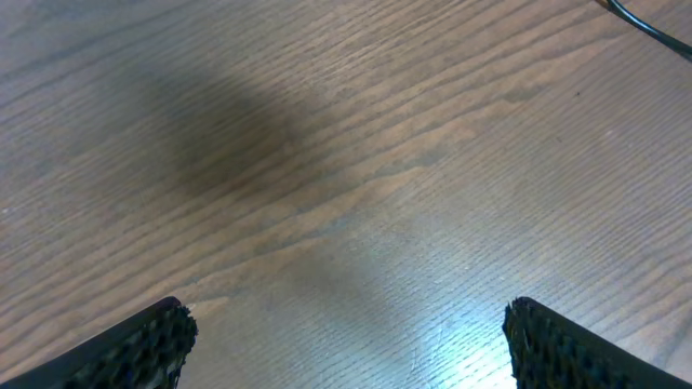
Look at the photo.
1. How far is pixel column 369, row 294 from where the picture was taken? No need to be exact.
238 mm.
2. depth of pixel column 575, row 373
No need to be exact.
68 mm.
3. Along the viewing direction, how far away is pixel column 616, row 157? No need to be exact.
254 mm.
